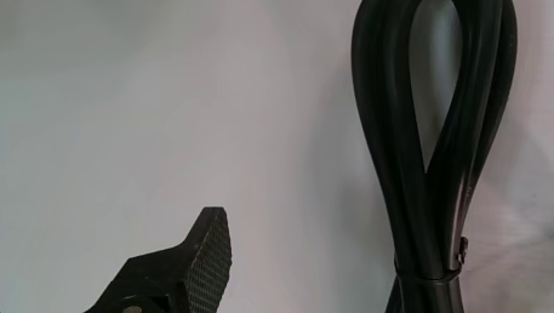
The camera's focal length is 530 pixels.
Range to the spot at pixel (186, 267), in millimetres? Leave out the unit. 128
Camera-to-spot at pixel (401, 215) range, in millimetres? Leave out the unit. 146
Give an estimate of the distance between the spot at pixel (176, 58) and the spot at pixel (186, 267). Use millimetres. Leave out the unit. 114
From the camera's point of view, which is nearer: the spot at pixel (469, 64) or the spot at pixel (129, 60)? spot at pixel (469, 64)
